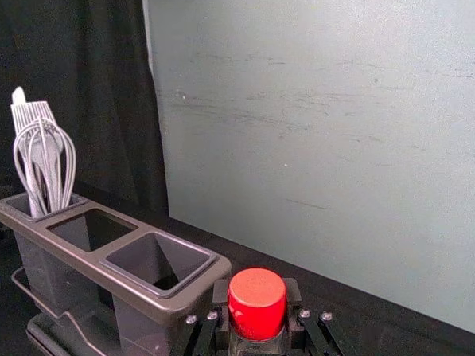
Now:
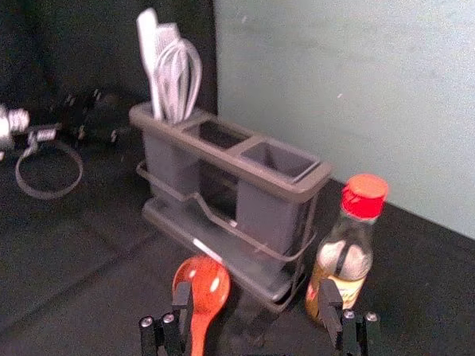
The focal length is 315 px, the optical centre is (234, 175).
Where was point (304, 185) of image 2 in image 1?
[182, 298]
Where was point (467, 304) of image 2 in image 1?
out of view
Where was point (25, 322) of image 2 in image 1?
out of view
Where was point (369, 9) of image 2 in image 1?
[300, 80]
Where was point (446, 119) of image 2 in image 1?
[394, 181]
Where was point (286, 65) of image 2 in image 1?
[229, 139]
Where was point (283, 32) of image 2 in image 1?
[223, 107]
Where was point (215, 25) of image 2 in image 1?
[157, 105]
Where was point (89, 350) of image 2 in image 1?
out of view
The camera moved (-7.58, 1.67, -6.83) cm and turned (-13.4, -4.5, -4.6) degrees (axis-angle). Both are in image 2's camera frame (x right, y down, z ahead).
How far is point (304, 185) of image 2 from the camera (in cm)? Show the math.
Match in image 1: (182, 298)
Lens distortion: small
With the camera's turn undone = (182, 298) rotated by (13.4, 4.5, 4.6) degrees = (203, 215)
Disparity in x = 203 - 304 = -101 px
Pixels from centre = 203 - 234 = -31 px
Depth = (focal length · move right - pixels from centre · move ahead) / disparity = (315 · (-7.58) - (-31) · (-6.83)) / (-101) = (-2387.7 - 211.73) / (-101) = -2599.43 / (-101) = 25.7 cm
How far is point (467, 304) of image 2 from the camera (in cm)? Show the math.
Match in image 1: out of view, so can't triangulate
Depth by eye ≈ 35.6 cm
